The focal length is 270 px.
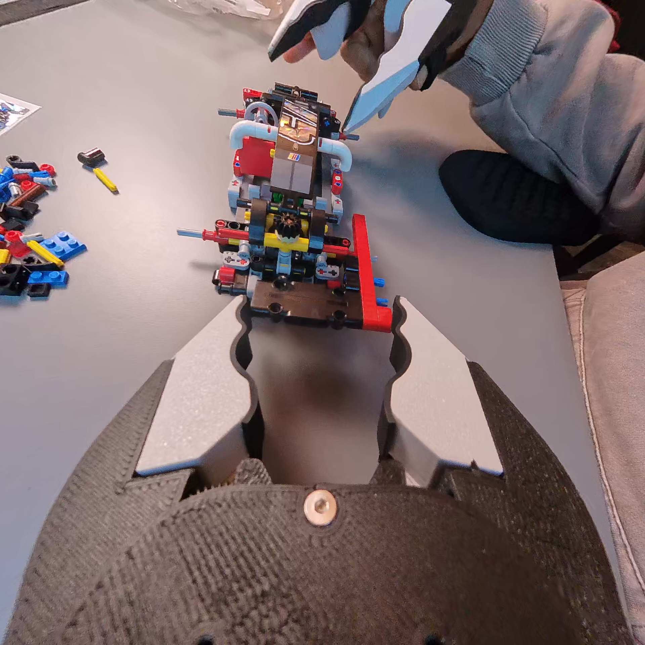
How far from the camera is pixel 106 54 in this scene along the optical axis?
10.67 inches

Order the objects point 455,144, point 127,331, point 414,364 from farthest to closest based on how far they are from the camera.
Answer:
1. point 455,144
2. point 127,331
3. point 414,364

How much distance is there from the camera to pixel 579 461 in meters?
0.176

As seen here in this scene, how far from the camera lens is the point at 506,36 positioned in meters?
0.240

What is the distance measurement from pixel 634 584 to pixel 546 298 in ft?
0.634

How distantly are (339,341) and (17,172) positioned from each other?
242 mm

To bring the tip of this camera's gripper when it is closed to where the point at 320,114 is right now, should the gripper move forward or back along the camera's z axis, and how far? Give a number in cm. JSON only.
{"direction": "forward", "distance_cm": 5.7}

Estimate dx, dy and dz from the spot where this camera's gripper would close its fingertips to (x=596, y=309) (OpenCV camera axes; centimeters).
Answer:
(21.4, 0.4, 5.9)

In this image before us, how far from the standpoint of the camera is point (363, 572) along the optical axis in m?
0.043

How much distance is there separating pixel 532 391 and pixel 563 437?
32 millimetres

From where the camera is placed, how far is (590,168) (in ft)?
0.919

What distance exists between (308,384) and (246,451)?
0.294 feet

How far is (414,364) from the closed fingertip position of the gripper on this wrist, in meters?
0.076

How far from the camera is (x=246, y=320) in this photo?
12.0cm

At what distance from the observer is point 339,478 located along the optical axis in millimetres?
142

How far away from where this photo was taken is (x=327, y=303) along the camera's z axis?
0.457ft

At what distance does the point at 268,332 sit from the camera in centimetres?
17.1

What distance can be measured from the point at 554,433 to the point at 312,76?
45.5 centimetres

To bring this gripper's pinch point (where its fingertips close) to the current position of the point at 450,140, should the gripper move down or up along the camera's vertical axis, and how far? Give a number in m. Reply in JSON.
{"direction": "up", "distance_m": 0.220}

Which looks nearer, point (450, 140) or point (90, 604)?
point (90, 604)

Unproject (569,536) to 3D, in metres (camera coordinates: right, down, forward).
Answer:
(0.046, 0.040, 0.050)

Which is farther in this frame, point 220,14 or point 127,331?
point 220,14

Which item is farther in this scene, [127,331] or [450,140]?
[450,140]

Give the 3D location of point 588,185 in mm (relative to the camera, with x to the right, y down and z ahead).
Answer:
(282, -145, 287)

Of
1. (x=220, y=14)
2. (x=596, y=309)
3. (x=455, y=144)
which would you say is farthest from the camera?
(x=220, y=14)

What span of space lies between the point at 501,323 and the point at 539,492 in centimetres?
19.4

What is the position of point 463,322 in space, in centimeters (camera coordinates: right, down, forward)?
(11.0, 0.0, 21.0)
